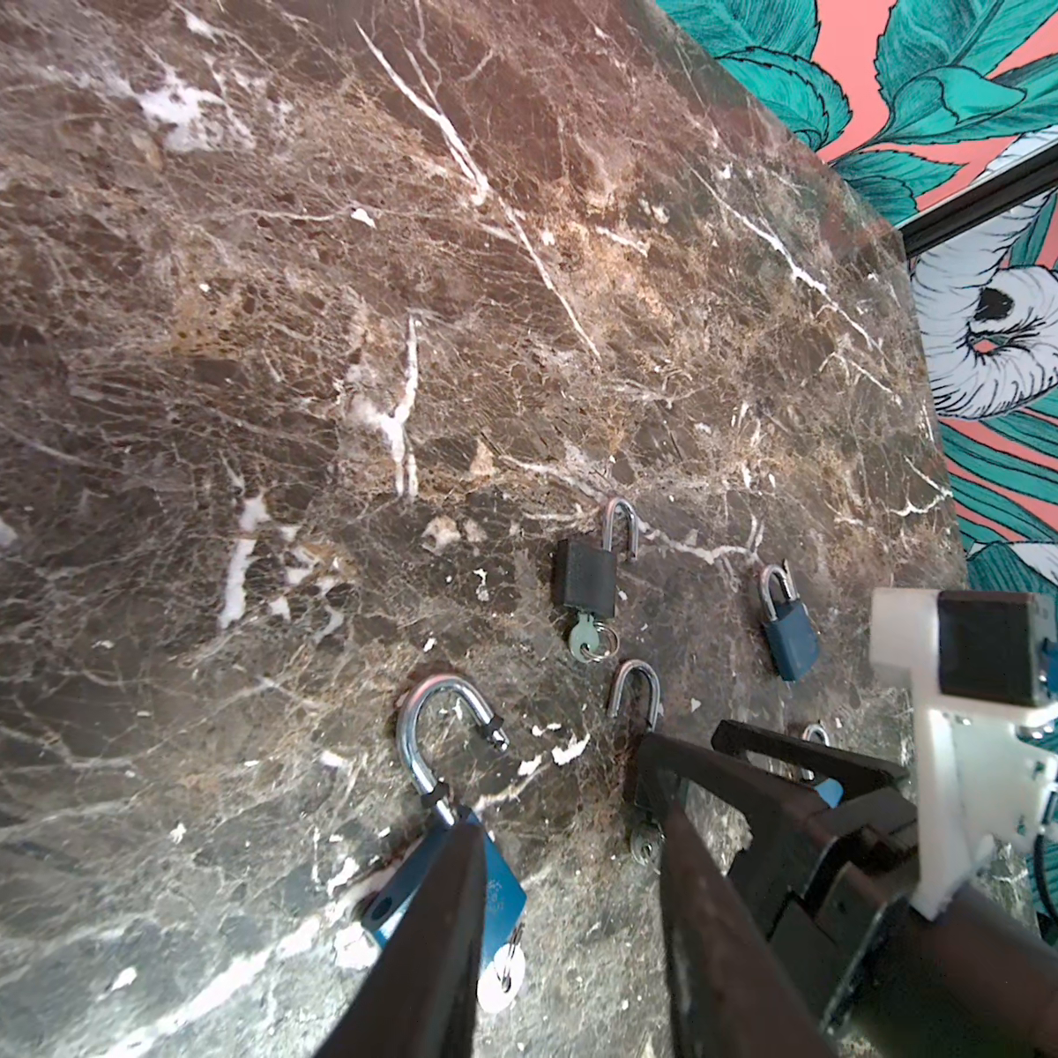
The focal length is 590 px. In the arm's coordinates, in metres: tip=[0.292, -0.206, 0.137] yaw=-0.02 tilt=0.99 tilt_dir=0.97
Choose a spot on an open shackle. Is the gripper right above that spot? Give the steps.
Open shackle: at (443, 725)
Where the gripper would land: (296, 786)
Error right in the image ≈ 0.050 m
Error up in the image ≈ 0.016 m
Image right, in the arm's axes = (cos(yaw), sin(yaw)) = (cos(-0.02), sin(-0.02)) = (1.000, -0.020)
Image up, in the arm's axes = (-sin(yaw), cos(yaw)) = (0.020, 1.000)
Move = error right × image right + error up × image up = 0.050 × (1.000, -0.020) + 0.016 × (0.020, 1.000) = (0.050, 0.015) m
Target = tip + move = (0.292, -0.206) + (0.050, 0.015) = (0.342, -0.191) m
Distance to move = √(0.050² + 0.015²) = 0.052 m
Lined up (within 0.02 m)? 0.052 ≥ 0.02, so no
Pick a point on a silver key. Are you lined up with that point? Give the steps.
Silver key: at (500, 985)
Where the gripper would land: (296, 786)
Error right in the image ≈ 0.076 m
Error up in the image ≈ -0.065 m
Image right, in the arm's axes = (cos(yaw), sin(yaw)) = (cos(-0.02), sin(-0.02)) = (1.000, -0.020)
Image up, in the arm's axes = (-sin(yaw), cos(yaw)) = (0.020, 1.000)
Move = error right × image right + error up × image up = 0.076 × (1.000, -0.020) + (-0.065) × (0.020, 1.000) = (0.075, -0.067) m
Target = tip + move = (0.292, -0.206) + (0.075, -0.067) = (0.367, -0.273) m
Distance to move = √(0.075² + (-0.067)²) = 0.101 m
Lined up (within 0.02 m)? 0.101 ≥ 0.02, so no
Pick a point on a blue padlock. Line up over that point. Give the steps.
Blue padlock: at (504, 879)
Where the gripper would land: (296, 786)
Error right in the image ≈ 0.069 m
Error up in the image ≈ -0.032 m
Image right, in the arm's axes = (cos(yaw), sin(yaw)) = (cos(-0.02), sin(-0.02)) = (1.000, -0.020)
Image up, in the arm's axes = (-sin(yaw), cos(yaw)) = (0.020, 1.000)
Move = error right × image right + error up × image up = 0.069 × (1.000, -0.020) + (-0.032) × (0.020, 1.000) = (0.068, -0.033) m
Target = tip + move = (0.292, -0.206) + (0.068, -0.033) = (0.360, -0.239) m
Distance to move = √(0.068² + (-0.033)²) = 0.076 m
Lined up before moving (within 0.02 m)? 0.076 ≥ 0.02, so no
